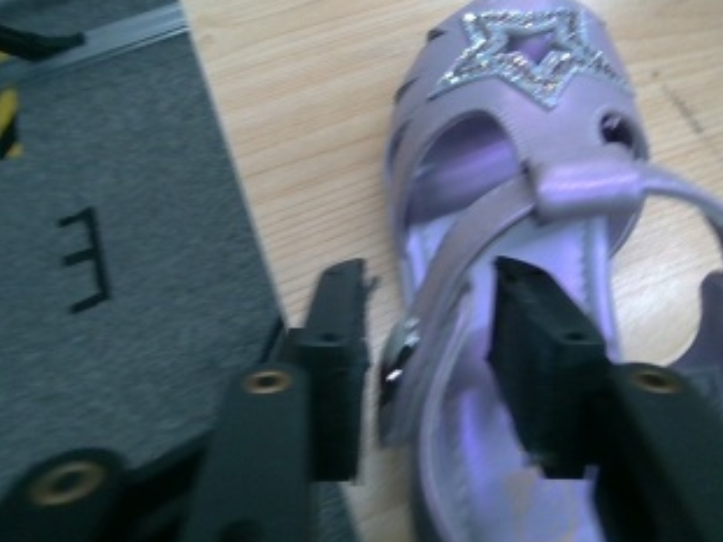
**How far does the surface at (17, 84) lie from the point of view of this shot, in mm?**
roughly 1111 mm

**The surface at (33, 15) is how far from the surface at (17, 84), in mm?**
roughly 210 mm

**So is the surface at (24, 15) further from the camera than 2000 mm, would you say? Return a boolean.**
false

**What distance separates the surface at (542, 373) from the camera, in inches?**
roughly 2.9 in

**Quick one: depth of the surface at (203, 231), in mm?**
roughly 922 mm

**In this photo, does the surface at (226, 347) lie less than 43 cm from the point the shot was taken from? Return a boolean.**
false

